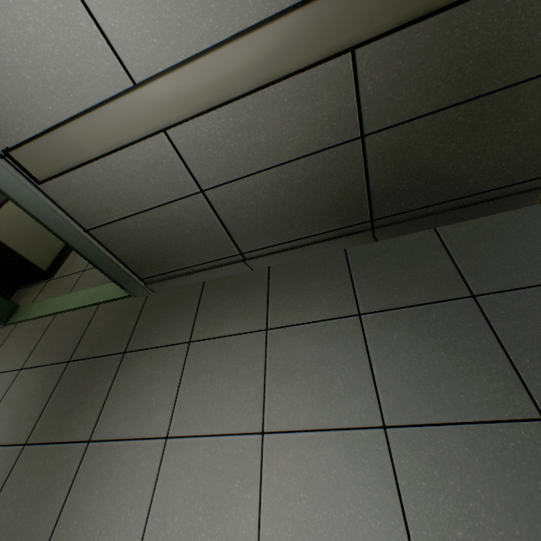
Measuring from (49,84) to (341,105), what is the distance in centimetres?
117

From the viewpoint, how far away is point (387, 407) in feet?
3.52

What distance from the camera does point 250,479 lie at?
1.08m

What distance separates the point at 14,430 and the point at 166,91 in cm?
217

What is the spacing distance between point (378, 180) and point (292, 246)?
61 cm

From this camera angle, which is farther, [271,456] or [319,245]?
[319,245]

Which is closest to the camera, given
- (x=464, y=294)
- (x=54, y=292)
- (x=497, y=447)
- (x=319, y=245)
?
(x=497, y=447)

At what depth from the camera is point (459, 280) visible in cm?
129

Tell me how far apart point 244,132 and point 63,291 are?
8.13 feet

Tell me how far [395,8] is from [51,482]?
2.49 meters

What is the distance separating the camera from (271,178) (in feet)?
4.44

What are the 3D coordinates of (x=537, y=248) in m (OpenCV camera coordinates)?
(1.24, -0.10, 1.26)

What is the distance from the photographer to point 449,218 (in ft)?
4.87

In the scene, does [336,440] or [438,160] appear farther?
[438,160]

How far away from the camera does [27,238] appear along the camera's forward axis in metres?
2.68

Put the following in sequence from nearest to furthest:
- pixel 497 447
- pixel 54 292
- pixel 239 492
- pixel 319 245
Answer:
1. pixel 497 447
2. pixel 239 492
3. pixel 319 245
4. pixel 54 292

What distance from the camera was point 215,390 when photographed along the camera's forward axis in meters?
1.38

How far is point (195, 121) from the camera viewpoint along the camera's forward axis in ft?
3.81

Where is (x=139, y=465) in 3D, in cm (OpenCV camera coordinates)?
(-62, 92, 127)

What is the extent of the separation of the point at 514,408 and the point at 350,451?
1.93 ft

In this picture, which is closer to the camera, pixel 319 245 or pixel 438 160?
pixel 438 160

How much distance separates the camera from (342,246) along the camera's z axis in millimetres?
1661

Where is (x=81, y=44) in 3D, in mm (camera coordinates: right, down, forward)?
(-682, -816, 977)
